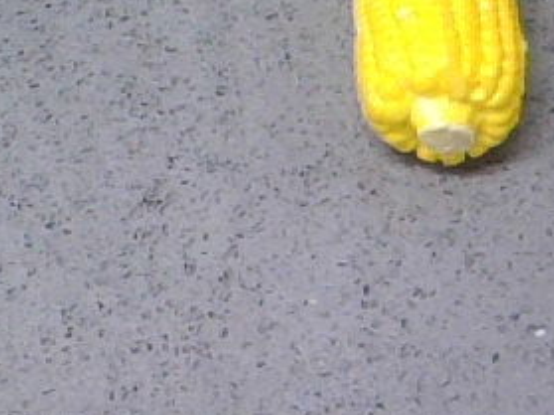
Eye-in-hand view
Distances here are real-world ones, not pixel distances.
The spot at (139, 390) lies at a distance from the spot at (40, 217) of about 0.065 m.
The spot at (320, 292) has a depth from the camera of 0.283 m.
The camera sees the spot at (203, 408) at a depth of 0.267 m.
The spot at (139, 390) is at a depth of 0.270 m.
The vector from the spot at (449, 368) to the spot at (463, 332) has a length of 0.012 m.
The distance from the camera to the spot at (267, 322) is 0.279 m.
Measured point to point, the spot at (320, 292) and the spot at (267, 322) are 0.018 m apart.
The estimated depth of the spot at (40, 217) from the camera is 0.300 m.
